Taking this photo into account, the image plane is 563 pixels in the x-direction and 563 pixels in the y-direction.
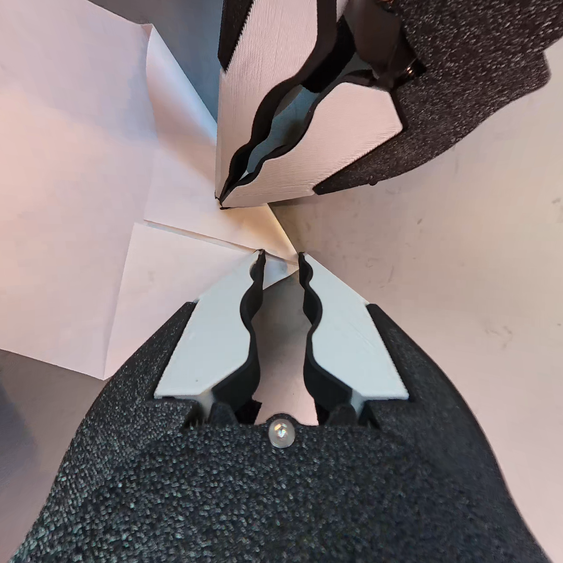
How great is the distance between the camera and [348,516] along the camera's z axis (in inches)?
1.61

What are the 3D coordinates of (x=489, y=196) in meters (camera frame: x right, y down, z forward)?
(0.132, -0.054, 0.150)

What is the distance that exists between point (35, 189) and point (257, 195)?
0.146 metres

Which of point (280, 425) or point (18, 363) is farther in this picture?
point (18, 363)

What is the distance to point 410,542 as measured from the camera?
0.126 feet

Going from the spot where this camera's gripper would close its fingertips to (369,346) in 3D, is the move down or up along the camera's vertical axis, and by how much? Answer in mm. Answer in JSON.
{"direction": "down", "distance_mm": 36}

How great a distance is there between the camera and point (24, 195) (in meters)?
0.150

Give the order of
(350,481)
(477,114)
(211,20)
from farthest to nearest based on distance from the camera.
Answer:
(211,20) → (477,114) → (350,481)

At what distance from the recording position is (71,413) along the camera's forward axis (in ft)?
0.536

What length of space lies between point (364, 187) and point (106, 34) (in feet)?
0.592

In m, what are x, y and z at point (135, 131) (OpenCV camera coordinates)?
(-0.090, -0.093, 0.147)

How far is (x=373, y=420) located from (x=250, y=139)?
0.114 metres

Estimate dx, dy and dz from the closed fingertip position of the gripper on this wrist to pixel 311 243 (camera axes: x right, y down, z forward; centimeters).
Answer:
(1.9, -1.0, 0.1)

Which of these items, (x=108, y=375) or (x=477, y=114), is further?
(x=108, y=375)

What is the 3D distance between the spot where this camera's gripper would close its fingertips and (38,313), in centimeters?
16.5

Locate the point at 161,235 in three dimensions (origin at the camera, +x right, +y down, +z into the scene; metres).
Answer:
(-0.078, -0.030, 0.153)

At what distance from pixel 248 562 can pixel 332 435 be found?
0.079 ft

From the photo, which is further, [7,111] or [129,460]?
[7,111]

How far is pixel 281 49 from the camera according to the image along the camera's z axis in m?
0.080

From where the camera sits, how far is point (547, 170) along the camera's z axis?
149mm

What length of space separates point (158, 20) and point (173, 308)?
17.4 centimetres

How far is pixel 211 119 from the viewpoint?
0.480ft

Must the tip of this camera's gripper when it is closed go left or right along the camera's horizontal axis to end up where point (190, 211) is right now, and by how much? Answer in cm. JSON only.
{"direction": "left", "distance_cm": 5.9}

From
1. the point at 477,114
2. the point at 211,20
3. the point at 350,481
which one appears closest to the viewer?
the point at 350,481

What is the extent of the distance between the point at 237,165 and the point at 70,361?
17.0 centimetres

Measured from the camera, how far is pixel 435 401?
6.2cm

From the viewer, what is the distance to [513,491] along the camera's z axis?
169mm
